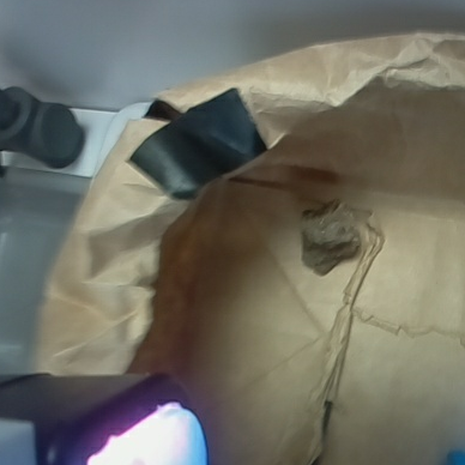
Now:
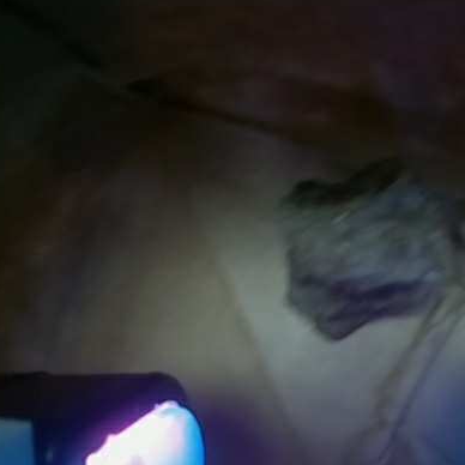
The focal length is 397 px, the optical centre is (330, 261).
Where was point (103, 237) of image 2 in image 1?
[212, 244]
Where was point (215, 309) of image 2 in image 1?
[270, 268]
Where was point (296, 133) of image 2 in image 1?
[296, 188]
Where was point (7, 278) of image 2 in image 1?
[165, 268]
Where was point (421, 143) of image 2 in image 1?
[350, 187]
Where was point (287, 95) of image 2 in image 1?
[290, 173]
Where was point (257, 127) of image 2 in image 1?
[278, 187]
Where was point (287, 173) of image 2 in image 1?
[294, 206]
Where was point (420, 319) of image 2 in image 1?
[358, 260]
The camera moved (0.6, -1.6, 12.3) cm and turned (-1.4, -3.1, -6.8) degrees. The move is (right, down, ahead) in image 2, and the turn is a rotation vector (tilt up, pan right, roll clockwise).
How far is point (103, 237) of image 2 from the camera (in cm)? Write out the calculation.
In image 1: (212, 244)
Lens distortion: too large to triangulate
Depth ≈ 9.9 cm
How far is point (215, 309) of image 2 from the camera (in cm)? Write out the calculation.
In image 1: (270, 268)
Lens distortion: small
With the camera's turn undone = (270, 268) rotated by (1.4, 3.1, 6.8) degrees = (292, 252)
Disparity in x = 292 - 215 = 77 px
Pixels from centre = 292 - 330 = -38 px
Depth = (focal length · move right - pixels from centre · move ahead) / disparity = (397 · 0.6 - (-38) · 12.3) / 77 = (238.2 - (-467.4)) / 77 = 705.6 / 77 = 9.2 cm
